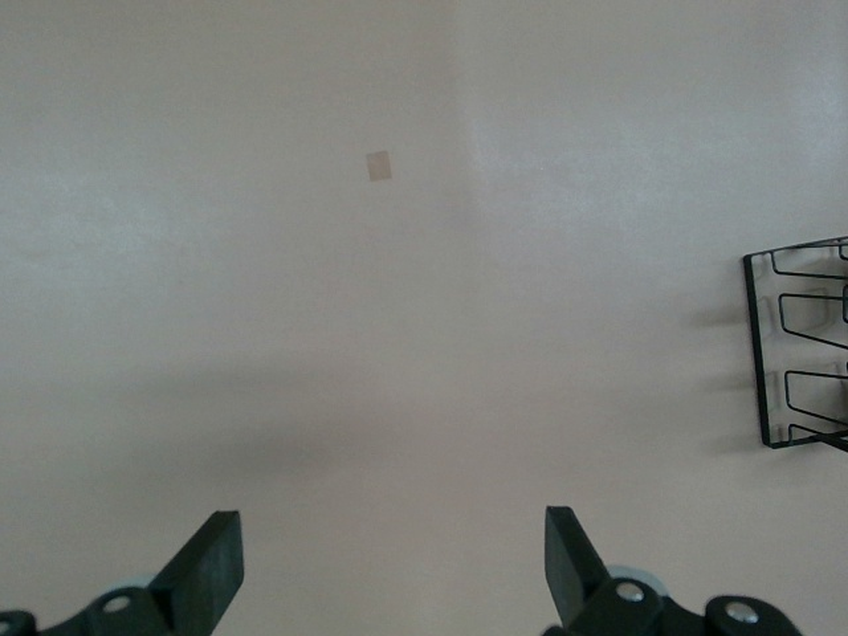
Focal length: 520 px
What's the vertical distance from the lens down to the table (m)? 0.570 meters.
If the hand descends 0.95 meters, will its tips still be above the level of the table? Nope.
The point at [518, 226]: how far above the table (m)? 0.000 meters.
